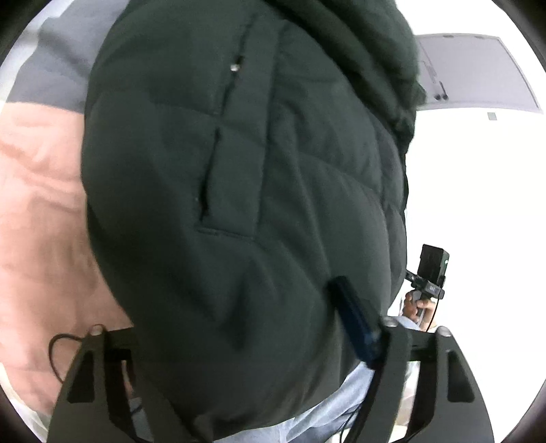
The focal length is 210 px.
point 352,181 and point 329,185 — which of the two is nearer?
point 329,185

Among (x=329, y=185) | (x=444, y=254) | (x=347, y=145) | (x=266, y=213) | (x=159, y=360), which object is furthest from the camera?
(x=444, y=254)

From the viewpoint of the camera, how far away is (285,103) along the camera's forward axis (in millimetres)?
101

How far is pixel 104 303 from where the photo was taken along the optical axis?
77 millimetres

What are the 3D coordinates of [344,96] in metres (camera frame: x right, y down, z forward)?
(0.067, -0.116, 0.156)

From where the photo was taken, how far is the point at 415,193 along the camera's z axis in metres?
1.146

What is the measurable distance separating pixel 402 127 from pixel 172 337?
0.434 metres

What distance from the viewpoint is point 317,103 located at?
11.8 cm

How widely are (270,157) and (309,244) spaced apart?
4.6 cm

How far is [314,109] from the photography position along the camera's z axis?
115 millimetres

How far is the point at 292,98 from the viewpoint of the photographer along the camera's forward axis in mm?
105

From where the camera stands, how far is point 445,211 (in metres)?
0.996

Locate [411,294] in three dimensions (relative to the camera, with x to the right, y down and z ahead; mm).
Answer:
(331, 165, 391)

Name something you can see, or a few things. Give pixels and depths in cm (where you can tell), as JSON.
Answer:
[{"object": "grey door", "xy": [478, 72]}, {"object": "dark green puffy jacket", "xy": [239, 170], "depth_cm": 8.3}]

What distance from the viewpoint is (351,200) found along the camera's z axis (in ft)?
0.443

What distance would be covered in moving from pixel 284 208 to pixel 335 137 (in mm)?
72

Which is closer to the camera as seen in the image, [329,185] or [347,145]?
[329,185]

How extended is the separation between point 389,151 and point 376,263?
0.176m
